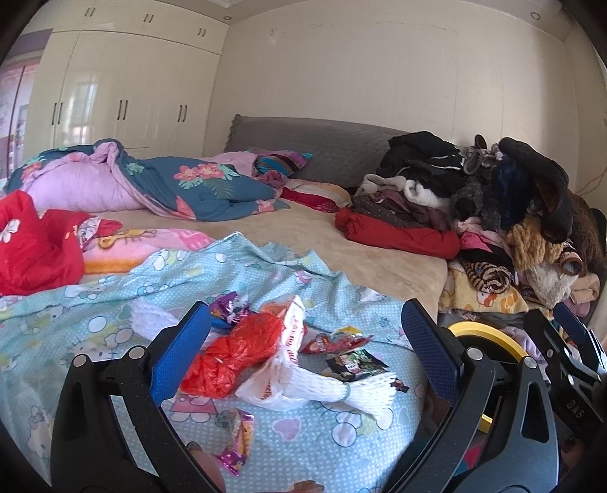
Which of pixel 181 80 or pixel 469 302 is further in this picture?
pixel 181 80

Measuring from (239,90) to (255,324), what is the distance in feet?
9.34

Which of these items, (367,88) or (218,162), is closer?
(218,162)

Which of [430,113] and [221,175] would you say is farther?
[430,113]

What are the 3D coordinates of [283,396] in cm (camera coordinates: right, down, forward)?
(-2.0, 16.2, 20.4)

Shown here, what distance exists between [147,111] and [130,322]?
2.74 meters

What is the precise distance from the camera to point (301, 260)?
1.839 ft

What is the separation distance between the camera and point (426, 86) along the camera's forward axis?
1.33 m

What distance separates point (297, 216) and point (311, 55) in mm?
1810

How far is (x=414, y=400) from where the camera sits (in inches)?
10.15

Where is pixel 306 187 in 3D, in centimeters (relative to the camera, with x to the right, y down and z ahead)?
(2.1, -35.6, 153.3)

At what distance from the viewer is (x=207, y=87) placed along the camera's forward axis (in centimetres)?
243.6

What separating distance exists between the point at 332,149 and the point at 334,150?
0.63 inches

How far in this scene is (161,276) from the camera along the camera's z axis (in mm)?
405

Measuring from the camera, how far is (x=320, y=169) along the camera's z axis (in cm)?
169.0

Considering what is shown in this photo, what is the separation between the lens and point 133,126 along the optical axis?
1854 millimetres

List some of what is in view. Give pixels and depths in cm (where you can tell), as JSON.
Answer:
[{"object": "light blue cartoon sheet", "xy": [95, 325]}, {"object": "purple wrapper", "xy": [238, 444]}, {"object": "flowered quilt", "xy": [170, 186], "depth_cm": 82.8}, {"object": "red plastic bag", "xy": [235, 357], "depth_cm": 24.6}, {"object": "white printed bag", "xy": [292, 341], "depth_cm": 27.9}, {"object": "white foam net sleeve", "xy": [341, 390]}]

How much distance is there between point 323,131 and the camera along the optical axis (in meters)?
1.68
